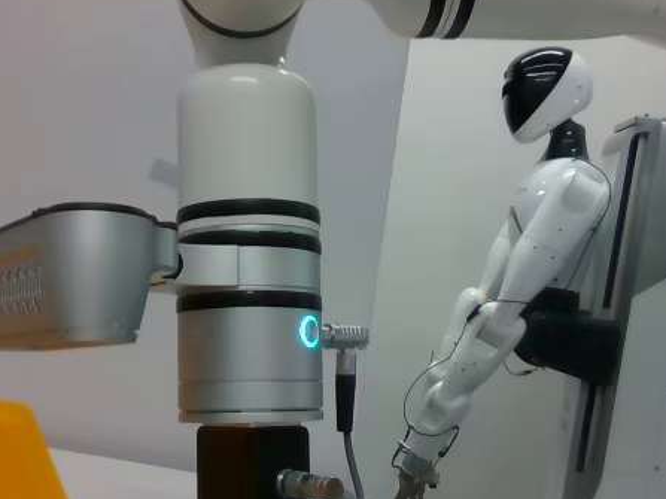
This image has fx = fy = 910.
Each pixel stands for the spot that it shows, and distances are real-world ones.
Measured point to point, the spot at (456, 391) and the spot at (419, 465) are 0.20m apart.
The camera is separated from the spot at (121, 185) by 0.84m.
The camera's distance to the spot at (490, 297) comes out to 2.14m.
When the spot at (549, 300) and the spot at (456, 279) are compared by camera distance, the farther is the spot at (456, 279).
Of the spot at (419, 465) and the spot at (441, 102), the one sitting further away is the spot at (441, 102).
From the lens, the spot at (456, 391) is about 1.95m away.
